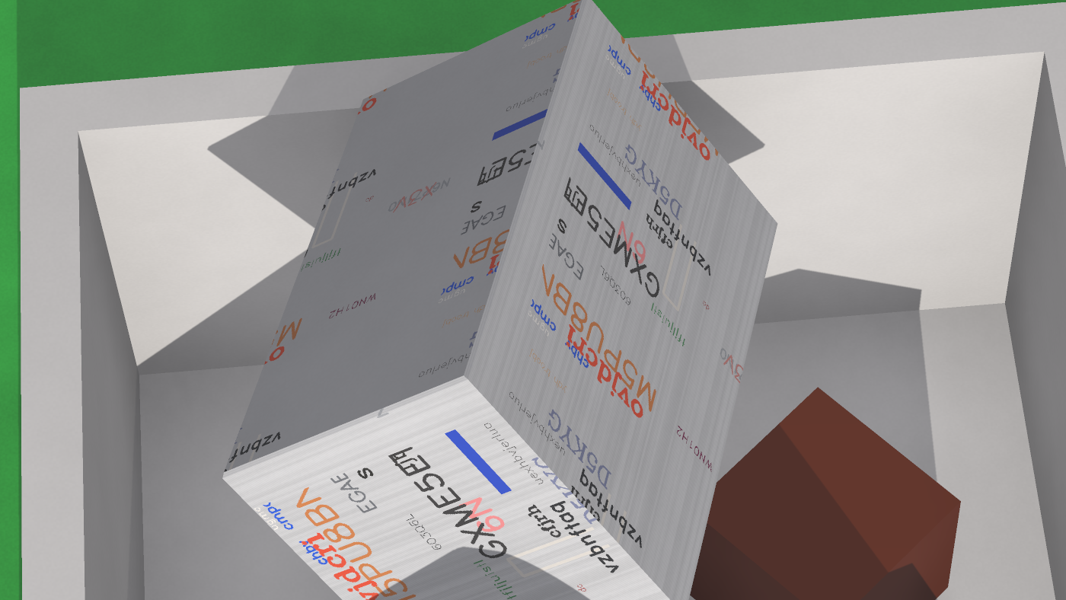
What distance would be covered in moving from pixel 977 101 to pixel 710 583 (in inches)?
5.44

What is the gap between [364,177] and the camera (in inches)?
32.62

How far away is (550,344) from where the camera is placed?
76.3cm

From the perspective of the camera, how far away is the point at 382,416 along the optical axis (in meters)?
0.747

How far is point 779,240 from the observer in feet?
3.035

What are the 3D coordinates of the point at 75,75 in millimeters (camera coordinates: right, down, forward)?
(-129, -64, 1013)

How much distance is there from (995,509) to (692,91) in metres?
0.148

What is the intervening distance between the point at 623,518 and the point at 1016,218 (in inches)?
8.07

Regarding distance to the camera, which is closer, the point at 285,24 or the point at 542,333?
the point at 542,333

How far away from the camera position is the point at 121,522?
883 millimetres

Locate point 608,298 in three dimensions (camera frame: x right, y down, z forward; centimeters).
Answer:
(1.6, 0.0, 78.7)

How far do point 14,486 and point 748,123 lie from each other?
22.1cm

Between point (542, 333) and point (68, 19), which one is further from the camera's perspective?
point (68, 19)

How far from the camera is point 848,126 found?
2.894 feet

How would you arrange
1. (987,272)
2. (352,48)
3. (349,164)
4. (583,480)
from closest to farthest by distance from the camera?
1. (583,480)
2. (349,164)
3. (987,272)
4. (352,48)

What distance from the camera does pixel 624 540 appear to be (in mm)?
760

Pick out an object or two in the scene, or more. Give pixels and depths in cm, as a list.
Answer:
- block (826, 518): 87.7 cm

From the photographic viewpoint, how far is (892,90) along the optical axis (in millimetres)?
871
